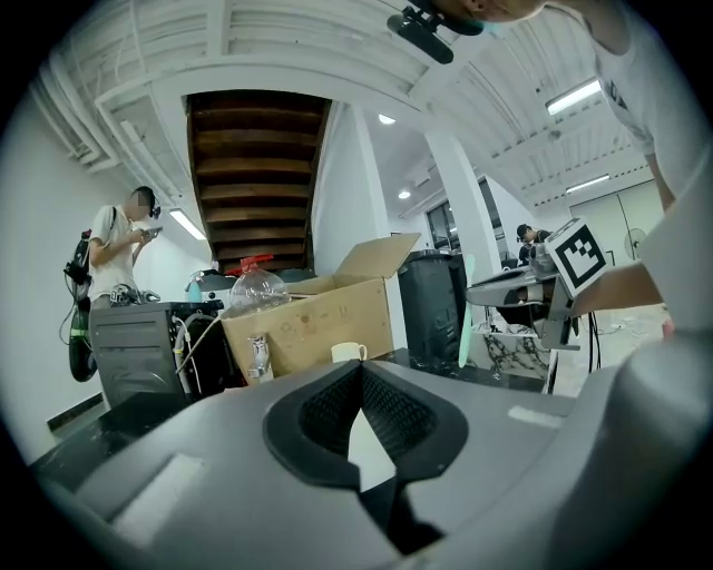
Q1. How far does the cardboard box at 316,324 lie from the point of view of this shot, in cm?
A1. 49.5 cm

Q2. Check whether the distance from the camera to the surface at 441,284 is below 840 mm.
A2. No

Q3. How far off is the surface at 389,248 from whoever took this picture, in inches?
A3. 29.0 in

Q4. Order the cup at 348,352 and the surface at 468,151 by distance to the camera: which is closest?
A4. The cup at 348,352

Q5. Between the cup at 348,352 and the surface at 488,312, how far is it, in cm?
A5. 87.0 cm

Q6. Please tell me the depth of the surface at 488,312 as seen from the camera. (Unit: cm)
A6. 83.1 cm

